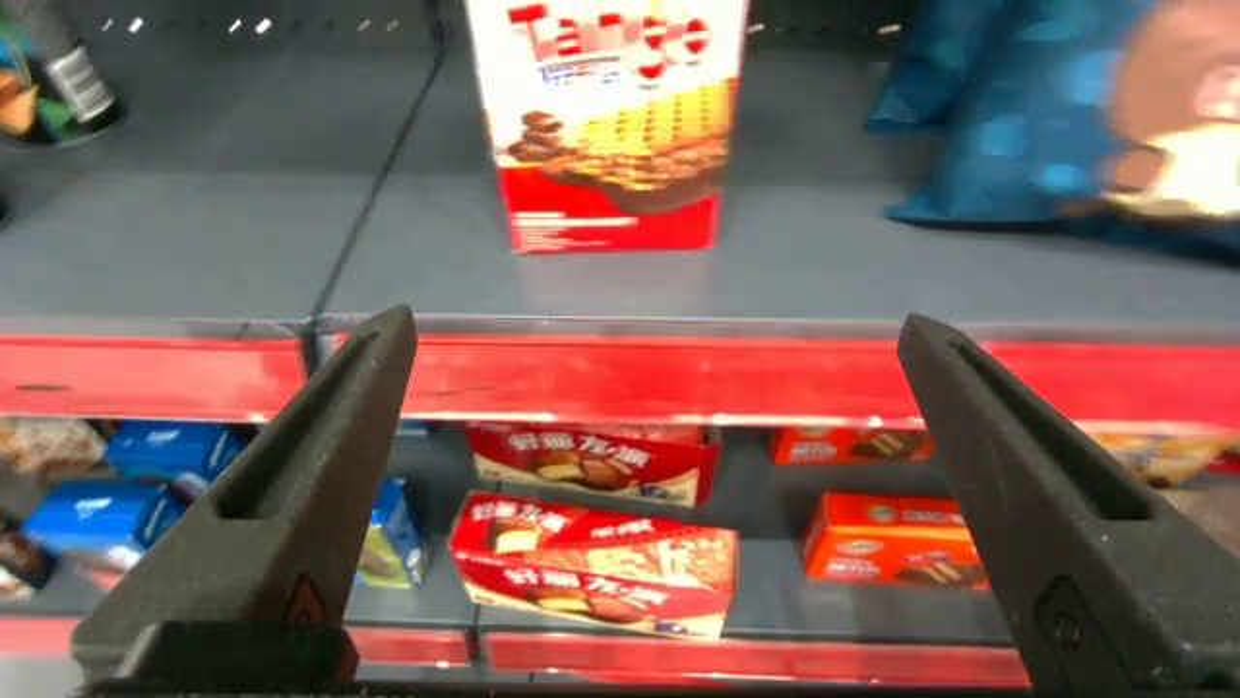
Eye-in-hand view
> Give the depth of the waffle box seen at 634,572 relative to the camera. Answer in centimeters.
49.6 centimeters.
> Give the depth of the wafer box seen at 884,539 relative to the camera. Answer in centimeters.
53.2 centimeters.
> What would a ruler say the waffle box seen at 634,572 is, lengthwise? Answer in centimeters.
22.9 centimeters.
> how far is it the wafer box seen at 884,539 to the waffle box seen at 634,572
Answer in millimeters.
215 millimeters.
